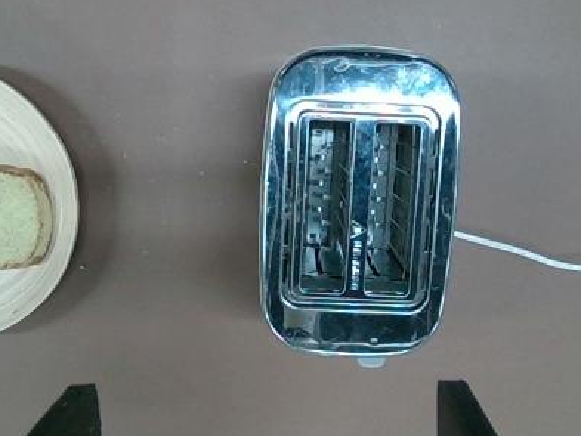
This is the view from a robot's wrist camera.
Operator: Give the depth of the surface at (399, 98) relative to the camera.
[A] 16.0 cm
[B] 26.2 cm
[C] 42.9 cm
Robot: C
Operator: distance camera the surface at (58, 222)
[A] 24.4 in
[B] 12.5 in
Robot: A
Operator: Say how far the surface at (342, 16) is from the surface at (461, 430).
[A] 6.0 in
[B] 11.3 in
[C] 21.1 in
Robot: C
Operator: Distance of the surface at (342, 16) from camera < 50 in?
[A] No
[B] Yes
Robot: B
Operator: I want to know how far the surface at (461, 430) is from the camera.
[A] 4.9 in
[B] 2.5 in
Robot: A
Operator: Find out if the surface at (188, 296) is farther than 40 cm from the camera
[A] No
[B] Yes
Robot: B
